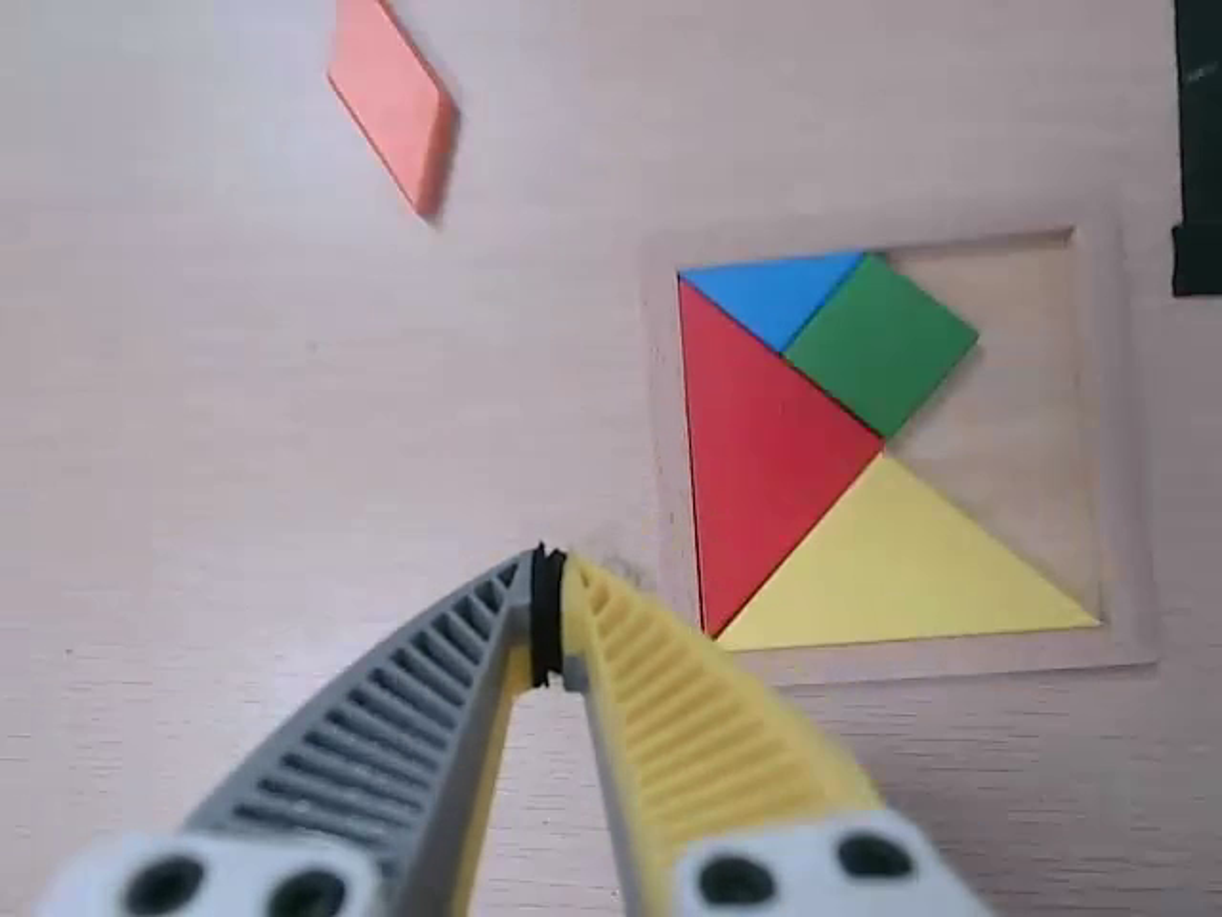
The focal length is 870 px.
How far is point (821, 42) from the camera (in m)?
0.235
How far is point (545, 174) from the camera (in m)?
0.244
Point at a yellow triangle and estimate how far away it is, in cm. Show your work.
Pixel: (898, 566)
Edge pixels: (898, 461), (910, 639)
Apparent size = √((910 - 898)² + (639 - 461)²) = 178 px
Real size ≈ 4.6 cm
Distance = focal length · real size / apparent size = 870 · 4.6 / 178 = 22.5 cm
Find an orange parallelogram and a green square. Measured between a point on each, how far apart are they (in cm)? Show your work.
Orange parallelogram: pixel (392, 100), depth ≈ 24.8 cm
Green square: pixel (881, 342), depth ≈ 22.7 cm
Offset across the image ≈ 15.0 cm
Depth offset = 24.8 - 22.7 = 2.1 cm
Total distance = √(offset across the image² + depth offset²) = √(15.0² + 2.1²) = 15.1 cm
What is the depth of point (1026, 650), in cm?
22.4
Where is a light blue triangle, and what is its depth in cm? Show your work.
Pixel: (774, 295)
Edge pixels: (771, 261), (781, 350)
Apparent size = √((781 - 771)² + (350 - 261)²) = 90 px
Real size ≈ 2.4 cm
Distance = focal length · real size / apparent size = 870 · 2.4 / 90 = 23.2 cm
